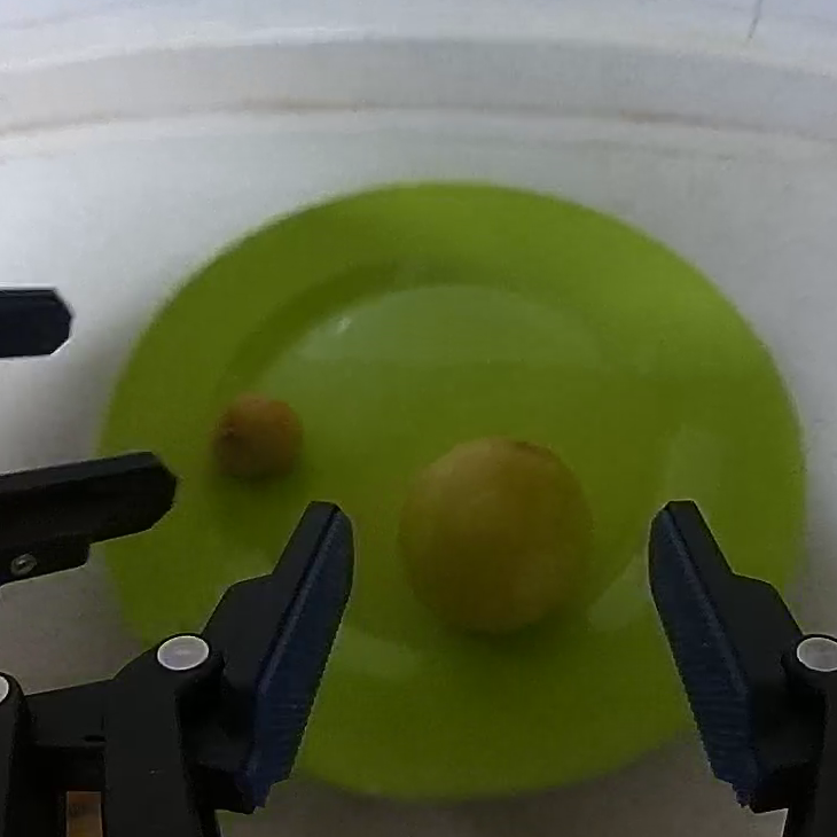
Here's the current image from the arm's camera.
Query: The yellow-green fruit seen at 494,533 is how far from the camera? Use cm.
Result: ~15.8 centimeters.
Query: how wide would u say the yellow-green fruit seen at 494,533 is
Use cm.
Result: ~4.9 centimeters.
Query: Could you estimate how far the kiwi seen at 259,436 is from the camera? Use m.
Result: ~0.193 meters.
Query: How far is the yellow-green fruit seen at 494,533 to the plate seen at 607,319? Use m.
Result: ~0.115 meters.
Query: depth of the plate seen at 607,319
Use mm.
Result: ~255 millimeters.
